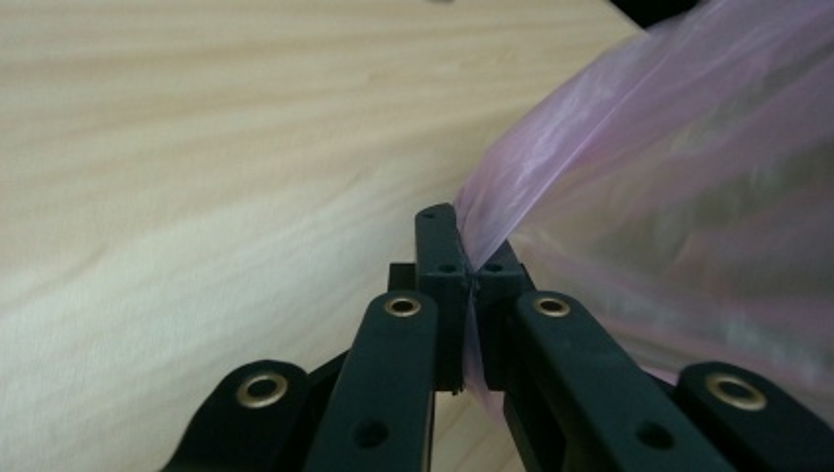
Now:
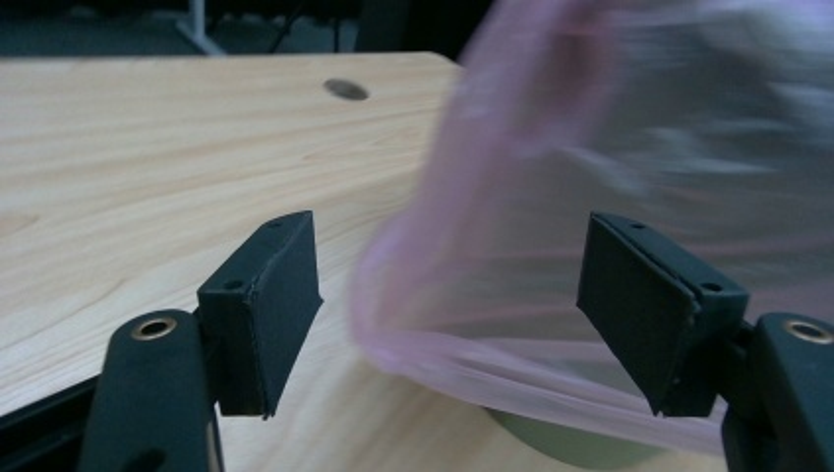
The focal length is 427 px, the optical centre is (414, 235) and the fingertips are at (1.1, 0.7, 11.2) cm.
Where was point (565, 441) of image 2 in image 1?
out of view
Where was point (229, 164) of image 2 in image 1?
[269, 78]
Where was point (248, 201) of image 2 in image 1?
[291, 138]
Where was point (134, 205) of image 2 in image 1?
[133, 130]
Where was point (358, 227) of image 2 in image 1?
[436, 189]
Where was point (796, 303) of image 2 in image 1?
out of view
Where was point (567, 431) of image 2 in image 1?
out of view
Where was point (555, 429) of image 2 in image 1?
out of view
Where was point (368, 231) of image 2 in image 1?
[449, 195]
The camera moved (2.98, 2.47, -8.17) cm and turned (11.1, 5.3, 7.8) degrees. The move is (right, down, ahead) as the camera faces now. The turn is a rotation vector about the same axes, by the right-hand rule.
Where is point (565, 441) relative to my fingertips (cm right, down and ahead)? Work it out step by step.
In image 1: out of view, so can't triangulate
Depth by eye ≈ 20.8 cm
Right of the camera = (x - centre x) * depth / focal length = (565 - 414) * 20.8 / 427 = 7.4 cm
Down from the camera = (y - centre y) * depth / focal length = (441 - 235) * 20.8 / 427 = 10.0 cm
Offset = (right, down, depth) - fingertips = (7.4, 10.0, 20.8) - (1.1, 0.7, 11.2) = (6.3, 9.3, 9.6) cm
If I closed now, would that point be between the fingertips? no
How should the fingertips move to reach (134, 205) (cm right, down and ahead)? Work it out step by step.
In image 1: (133, 130)
Lens distortion: small
Corrected for the turn = (133, 130) rotated by (-11.1, -5.3, -7.8) degrees = (72, 254)
Shift in x = 72 - 134 = -62 px
Pixels from centre = 72 - 414 = -342 px
Depth = (focal length * move right - pixels from centre * move ahead) / shift = (427 * 2.98 - (-342) * (-8.17)) / (-62) = (1272.46 - 2794.14) / (-62) = -1521.68 / (-62) = 24.5 cm
Right of the camera = (x - centre x) * depth / focal length = (134 - 414) * 24.5 / 427 = -16.1 cm
Down from the camera = (y - centre y) * depth / focal length = (205 - 235) * 24.5 / 427 = -1.7 cm
Offset = (right, down, depth) - fingertips = (-16.1, -1.7, 24.5) - (1.1, 0.7, 11.2) = (-17.2, -2.4, 13.3) cm
If I closed now, would that point be between the fingertips? no
